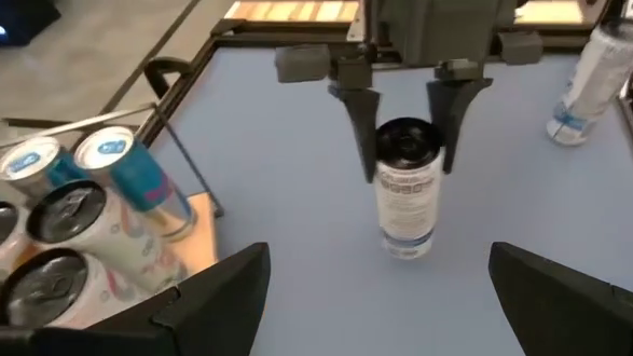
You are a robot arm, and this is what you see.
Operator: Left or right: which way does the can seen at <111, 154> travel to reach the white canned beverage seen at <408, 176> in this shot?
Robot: right
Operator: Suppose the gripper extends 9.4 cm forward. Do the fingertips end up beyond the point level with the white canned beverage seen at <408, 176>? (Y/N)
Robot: N
